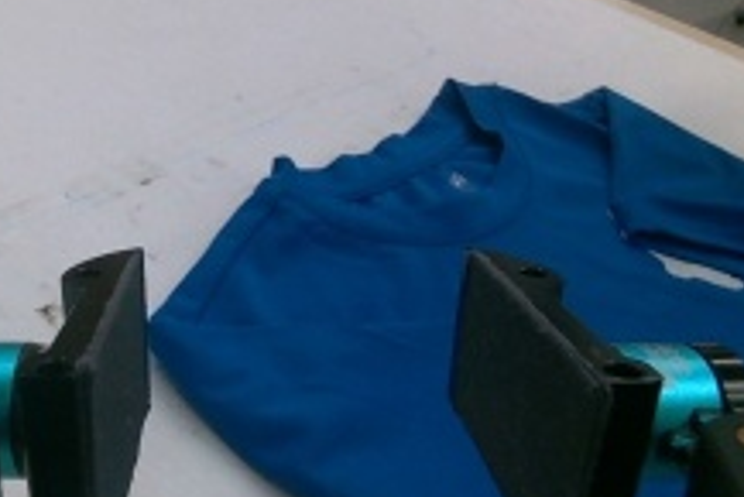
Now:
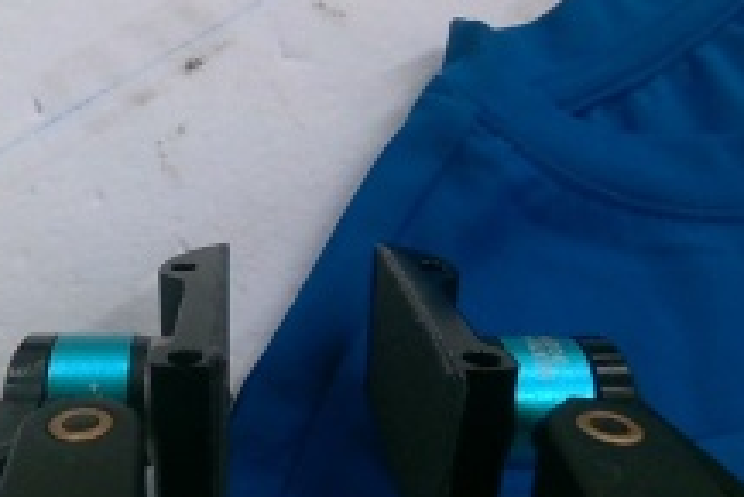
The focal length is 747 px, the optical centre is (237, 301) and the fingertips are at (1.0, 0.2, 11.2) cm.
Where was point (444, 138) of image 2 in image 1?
[266, 201]
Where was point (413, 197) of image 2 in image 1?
[253, 226]
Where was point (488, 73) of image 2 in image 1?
[291, 177]
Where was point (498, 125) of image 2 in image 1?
[296, 197]
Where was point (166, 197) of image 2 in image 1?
[132, 231]
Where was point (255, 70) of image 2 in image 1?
[177, 185]
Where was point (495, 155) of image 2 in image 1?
[293, 208]
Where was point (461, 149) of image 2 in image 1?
[276, 205]
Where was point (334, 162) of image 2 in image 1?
[216, 221]
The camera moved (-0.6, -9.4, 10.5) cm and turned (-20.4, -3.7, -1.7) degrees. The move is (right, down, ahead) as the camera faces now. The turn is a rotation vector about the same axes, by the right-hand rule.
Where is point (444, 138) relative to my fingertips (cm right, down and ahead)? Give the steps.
Match in image 1: (266, 201)
Lens distortion: small
With the camera's turn undone = (266, 201) rotated by (20.4, 3.7, 1.7) degrees = (329, -96)
Shift in y = -96 − 138 = -234 px
Pixels from centre = -96 − 301 = -397 px
Depth = (focal length × move down − pixels from centre × move ahead) ÷ shift = (747 × (-9.4) − (-397) × 10.5) ÷ (-234) = (-7021.8 − (-4168.5)) ÷ (-234) = -2853.3 ÷ (-234) = 12.2 cm
Right of the camera = (x − centre x) × depth ÷ focal length = (444 − 237) × 12.2 ÷ 747 = 3.4 cm
Down from the camera = (y − centre y) × depth ÷ focal length = (138 − 301) × 12.2 ÷ 747 = -2.7 cm
From the fingertips = (right, down, depth) − fingertips = (3.4, -2.7, 12.2) − (1.0, 0.2, 11.2) = (2.4, -2.9, 1.0) cm
Between the fingers? no
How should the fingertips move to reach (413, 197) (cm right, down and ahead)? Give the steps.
Match in image 1: (253, 226)
Lens distortion: small
With the camera's turn undone = (253, 226) rotated by (20.4, 3.7, 1.7) degrees = (313, -65)
Shift in y = -65 − 197 = -262 px
Pixels from centre = -65 − 301 = -366 px
Depth = (focal length × move down − pixels from centre × move ahead) ÷ shift = (747 × (-9.4) − (-366) × 10.5) ÷ (-262) = (-7021.8 − (-3843)) ÷ (-262) = -3178.8 ÷ (-262) = 12.1 cm
Right of the camera = (x − centre x) × depth ÷ focal length = (413 − 237) × 12.1 ÷ 747 = 2.9 cm
Down from the camera = (y − centre y) × depth ÷ focal length = (197 − 301) × 12.1 ÷ 747 = -1.7 cm
From the fingertips = (right, down, depth) − fingertips = (2.9, -1.7, 12.1) − (1.0, 0.2, 11.2) = (1.9, -1.9, 0.9) cm
Between the fingers? maybe
